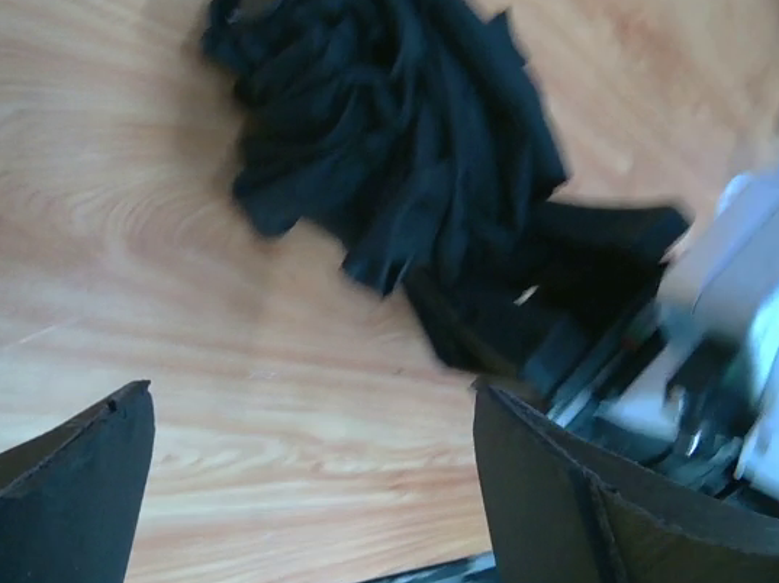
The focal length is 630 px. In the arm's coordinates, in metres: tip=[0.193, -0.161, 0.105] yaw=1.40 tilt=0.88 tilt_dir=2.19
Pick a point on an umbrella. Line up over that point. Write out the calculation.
Umbrella: at (389, 112)
Where the gripper would land: (127, 300)
Error right in the picture: about 0.066 m
Error up in the picture: about 0.065 m
Picture right, in the arm's axes = (cos(yaw), sin(yaw)) = (cos(1.40), sin(1.40)) = (0.170, 0.985)
Picture up, in the arm's axes = (-sin(yaw), cos(yaw)) = (-0.985, 0.170)
Move = error right * picture right + error up * picture up = 0.066 * (0.170, 0.985) + 0.065 * (-0.985, 0.170) = (-0.053, 0.076) m
Goal = tip + move = (0.193, -0.161) + (-0.053, 0.076) = (0.140, -0.085) m
Distance to move = sqrt((-0.053)^2 + 0.076^2) = 0.093 m
Lined up to begin with (within 0.02 m)? 0.093 >= 0.02, so no
